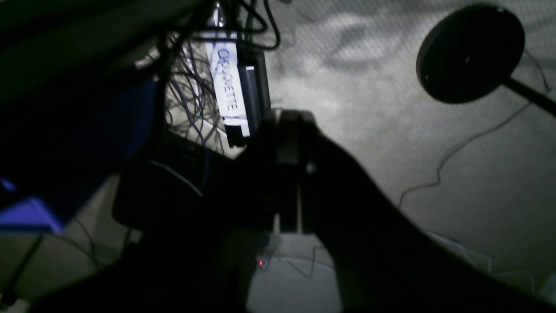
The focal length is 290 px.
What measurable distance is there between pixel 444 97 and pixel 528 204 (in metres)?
0.540

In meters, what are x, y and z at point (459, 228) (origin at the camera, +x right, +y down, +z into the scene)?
(0.615, 0.246, 0.945)

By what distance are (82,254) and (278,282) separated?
30.78 inches

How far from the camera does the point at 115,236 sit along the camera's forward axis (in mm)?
1087

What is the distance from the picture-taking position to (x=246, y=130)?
700mm

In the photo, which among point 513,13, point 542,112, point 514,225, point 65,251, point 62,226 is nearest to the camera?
point 62,226

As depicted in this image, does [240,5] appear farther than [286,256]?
No

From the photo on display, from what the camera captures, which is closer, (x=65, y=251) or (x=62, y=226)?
(x=62, y=226)

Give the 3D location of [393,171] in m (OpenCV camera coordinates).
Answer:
(0.340, 0.045, 0.824)

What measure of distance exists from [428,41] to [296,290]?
105.9cm

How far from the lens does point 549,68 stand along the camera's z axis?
626 mm

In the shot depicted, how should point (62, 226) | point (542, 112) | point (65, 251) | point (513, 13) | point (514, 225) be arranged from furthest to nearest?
point (65, 251), point (514, 225), point (542, 112), point (513, 13), point (62, 226)

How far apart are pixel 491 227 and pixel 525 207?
4.72 inches

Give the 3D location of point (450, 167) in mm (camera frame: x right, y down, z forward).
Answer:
(500, 33, 803)

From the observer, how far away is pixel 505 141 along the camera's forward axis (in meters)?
0.743

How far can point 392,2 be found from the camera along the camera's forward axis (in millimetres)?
570

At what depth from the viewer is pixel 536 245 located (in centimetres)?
97.2

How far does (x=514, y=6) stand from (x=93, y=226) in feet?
4.515

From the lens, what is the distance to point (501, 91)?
66.4 centimetres

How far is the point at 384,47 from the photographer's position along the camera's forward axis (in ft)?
2.040

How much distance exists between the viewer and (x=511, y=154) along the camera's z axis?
2.514 feet

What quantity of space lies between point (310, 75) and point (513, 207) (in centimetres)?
79.3
